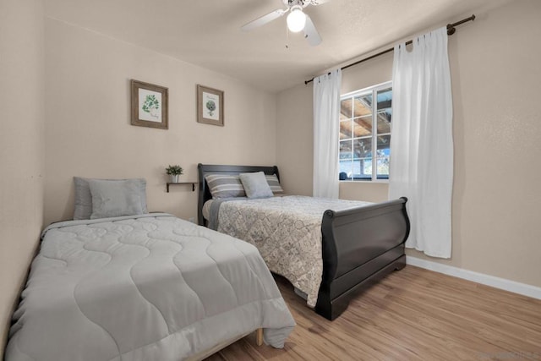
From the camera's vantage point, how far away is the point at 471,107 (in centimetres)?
229

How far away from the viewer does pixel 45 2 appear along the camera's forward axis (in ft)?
6.67

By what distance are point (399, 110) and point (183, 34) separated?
2.54 m

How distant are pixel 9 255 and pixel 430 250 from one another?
10.2ft

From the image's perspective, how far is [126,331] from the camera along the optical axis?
0.86 metres

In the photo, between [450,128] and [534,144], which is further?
[450,128]

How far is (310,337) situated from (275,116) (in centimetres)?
357

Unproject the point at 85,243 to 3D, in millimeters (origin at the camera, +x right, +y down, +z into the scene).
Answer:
(-1124, 381, 1427)

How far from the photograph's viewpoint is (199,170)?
3.25 meters

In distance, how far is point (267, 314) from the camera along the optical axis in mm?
1295

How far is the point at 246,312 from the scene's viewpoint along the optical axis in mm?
1230

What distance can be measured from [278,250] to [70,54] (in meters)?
2.82

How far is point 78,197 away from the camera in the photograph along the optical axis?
229cm

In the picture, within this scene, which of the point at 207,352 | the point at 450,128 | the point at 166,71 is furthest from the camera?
the point at 166,71

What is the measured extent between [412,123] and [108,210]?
3.25 meters

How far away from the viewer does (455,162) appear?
238 centimetres

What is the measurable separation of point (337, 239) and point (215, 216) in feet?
5.47

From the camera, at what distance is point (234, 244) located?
1.40 metres

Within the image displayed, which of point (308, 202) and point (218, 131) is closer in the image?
point (308, 202)

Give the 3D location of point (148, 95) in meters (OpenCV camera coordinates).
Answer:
(-1.48, -1.03, 2.84)

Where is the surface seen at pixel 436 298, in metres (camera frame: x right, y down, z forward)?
(1.38, 0.99, 1.95)

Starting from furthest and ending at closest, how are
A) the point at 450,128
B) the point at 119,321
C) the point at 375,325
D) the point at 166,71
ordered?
the point at 166,71, the point at 450,128, the point at 375,325, the point at 119,321

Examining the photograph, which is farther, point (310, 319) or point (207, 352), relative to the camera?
point (310, 319)
